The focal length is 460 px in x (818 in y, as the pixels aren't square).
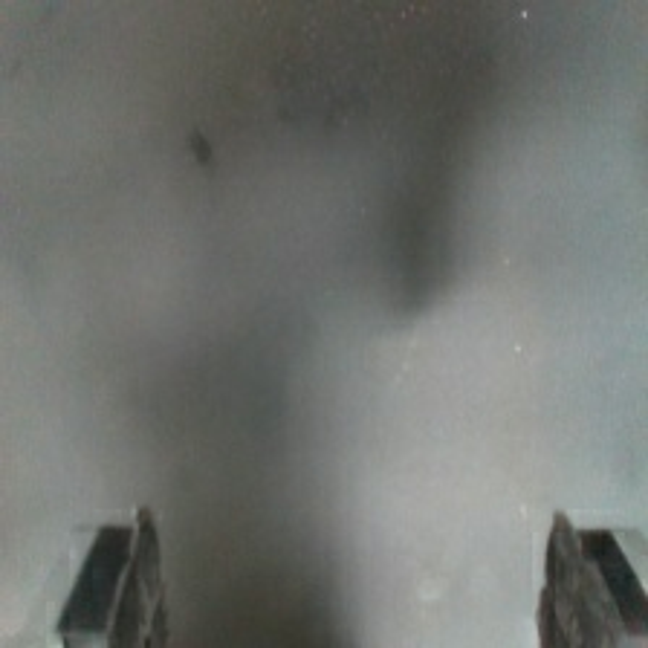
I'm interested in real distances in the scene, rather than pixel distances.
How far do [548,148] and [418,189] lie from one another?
3.1 centimetres

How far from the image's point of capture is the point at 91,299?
0.099 m

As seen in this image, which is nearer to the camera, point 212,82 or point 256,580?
point 212,82

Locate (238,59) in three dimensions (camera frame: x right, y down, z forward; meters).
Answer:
(-0.018, -0.030, 0.094)

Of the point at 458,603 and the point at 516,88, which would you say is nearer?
the point at 516,88

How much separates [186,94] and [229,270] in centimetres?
2.3

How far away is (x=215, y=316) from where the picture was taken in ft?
0.340

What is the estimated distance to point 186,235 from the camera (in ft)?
0.326

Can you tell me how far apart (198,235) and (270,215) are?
16mm

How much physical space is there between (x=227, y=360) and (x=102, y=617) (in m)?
0.045

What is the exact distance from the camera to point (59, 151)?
93 millimetres

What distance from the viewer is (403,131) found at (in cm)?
10.1

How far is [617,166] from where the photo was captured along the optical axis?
10.9cm

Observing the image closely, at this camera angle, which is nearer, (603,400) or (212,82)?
(212,82)

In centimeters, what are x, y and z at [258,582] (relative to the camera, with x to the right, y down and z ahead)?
(-1.8, 3.8, 11.8)

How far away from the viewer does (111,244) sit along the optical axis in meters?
0.098

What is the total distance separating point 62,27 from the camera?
89 millimetres

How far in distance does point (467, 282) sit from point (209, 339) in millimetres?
61

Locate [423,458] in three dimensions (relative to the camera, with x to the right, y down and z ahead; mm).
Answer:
(25, 20, 118)

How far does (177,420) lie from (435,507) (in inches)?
2.62

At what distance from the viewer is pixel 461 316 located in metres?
0.112
